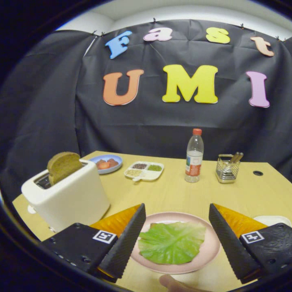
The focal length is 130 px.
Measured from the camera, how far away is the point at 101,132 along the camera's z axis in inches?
37.74

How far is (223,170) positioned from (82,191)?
48.7cm

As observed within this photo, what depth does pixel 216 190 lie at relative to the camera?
15.94 inches

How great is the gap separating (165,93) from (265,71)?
2.573ft

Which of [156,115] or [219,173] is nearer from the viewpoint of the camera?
[219,173]

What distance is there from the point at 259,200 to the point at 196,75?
33.99 inches

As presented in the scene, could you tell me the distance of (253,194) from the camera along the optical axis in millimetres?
324

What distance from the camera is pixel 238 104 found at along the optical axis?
2.086ft

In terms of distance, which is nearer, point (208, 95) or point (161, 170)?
point (161, 170)

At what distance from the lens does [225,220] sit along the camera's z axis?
0.082 meters

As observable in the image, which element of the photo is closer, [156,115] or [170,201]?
[170,201]

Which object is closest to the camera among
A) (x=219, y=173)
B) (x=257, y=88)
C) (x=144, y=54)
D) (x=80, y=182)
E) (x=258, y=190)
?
(x=80, y=182)

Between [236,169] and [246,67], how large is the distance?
0.824m

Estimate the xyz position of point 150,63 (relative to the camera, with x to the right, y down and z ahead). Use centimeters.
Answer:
(-2.3, -67.3, 75.9)

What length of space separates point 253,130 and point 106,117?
3.434 ft

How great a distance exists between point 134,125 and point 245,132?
762 millimetres

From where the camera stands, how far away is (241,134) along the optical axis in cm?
68.3

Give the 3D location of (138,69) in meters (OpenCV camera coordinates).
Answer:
(-0.104, -0.628, 0.796)

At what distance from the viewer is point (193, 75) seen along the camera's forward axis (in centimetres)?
69.5

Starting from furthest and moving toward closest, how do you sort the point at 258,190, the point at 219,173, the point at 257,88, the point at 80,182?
the point at 257,88 > the point at 219,173 > the point at 258,190 > the point at 80,182

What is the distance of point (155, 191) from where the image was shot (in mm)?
440

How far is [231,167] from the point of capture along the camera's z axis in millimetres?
415

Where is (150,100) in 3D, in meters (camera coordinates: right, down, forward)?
(0.016, -0.343, 0.819)
